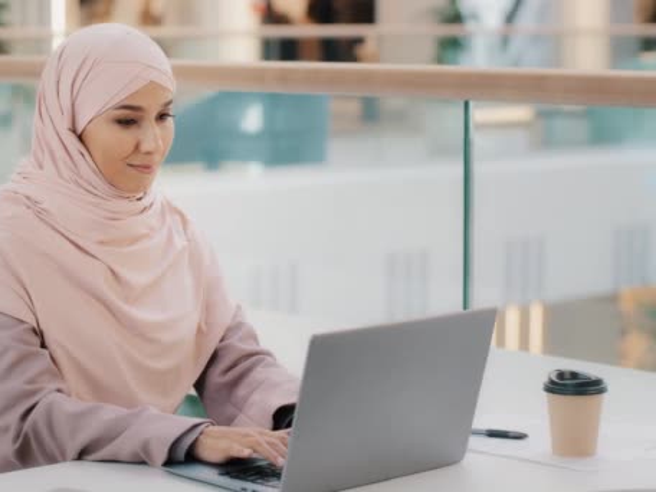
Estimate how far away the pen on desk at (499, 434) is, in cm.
186.4
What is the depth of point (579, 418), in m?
1.747
